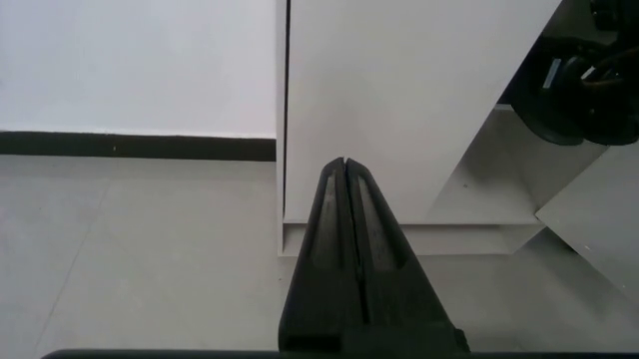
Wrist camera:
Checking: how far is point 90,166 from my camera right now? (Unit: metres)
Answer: Roughly 0.591 metres.
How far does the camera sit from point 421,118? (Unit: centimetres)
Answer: 32.0 centimetres, roughly.
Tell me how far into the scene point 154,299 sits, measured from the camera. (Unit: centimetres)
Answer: 47.3 centimetres.
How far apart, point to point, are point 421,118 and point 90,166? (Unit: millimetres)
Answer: Approximately 587 millimetres.
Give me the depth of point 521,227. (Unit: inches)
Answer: Around 21.5 inches.
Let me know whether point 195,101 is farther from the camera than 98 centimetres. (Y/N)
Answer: N.
